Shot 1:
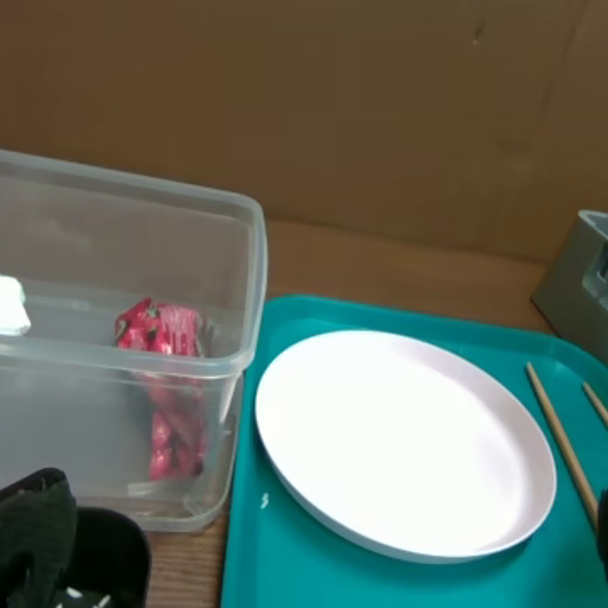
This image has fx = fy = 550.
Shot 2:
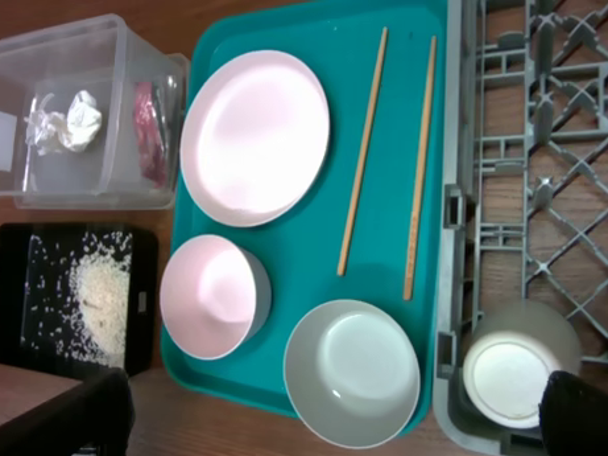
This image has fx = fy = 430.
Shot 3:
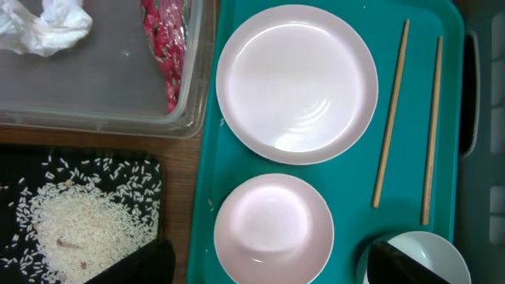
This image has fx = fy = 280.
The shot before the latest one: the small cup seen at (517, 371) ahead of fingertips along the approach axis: 12 cm.
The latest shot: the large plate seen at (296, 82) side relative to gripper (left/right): Right.
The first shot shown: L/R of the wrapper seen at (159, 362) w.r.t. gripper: Left.
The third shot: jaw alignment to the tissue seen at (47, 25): 23 cm to the left, 7 cm up.
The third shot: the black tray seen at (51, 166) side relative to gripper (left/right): Left.
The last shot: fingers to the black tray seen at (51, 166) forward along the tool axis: 19 cm.
